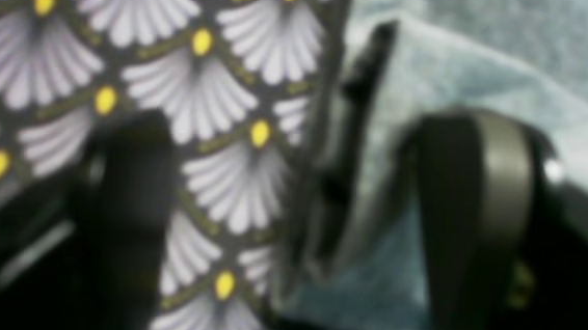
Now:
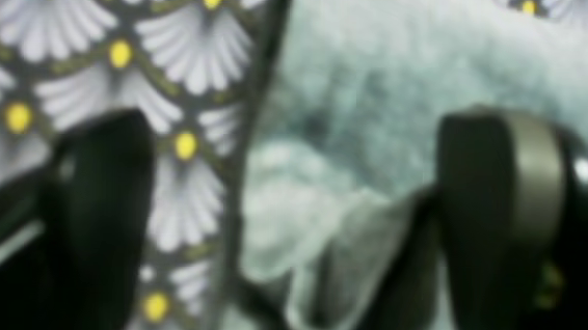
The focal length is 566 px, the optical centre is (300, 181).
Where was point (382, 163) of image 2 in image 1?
[482, 8]
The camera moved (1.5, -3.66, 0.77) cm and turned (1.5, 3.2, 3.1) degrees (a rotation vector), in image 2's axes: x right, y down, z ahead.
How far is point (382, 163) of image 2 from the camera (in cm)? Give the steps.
In image 1: (482, 8)
Lens distortion: small
Without the rotation = (482, 8) rotated by (-1.5, -3.2, -3.1) degrees = (438, 18)
Shift in y = 18 - 163 = -145 px
Pixels from centre = 18 - 181 = -163 px
Depth = (focal length * move down - pixels from centre * move ahead) / shift = (566 * (-3.66) - (-163) * 0.77) / (-145) = (-2071.56 - (-125.51)) / (-145) = -1946.05 / (-145) = 13.4 cm
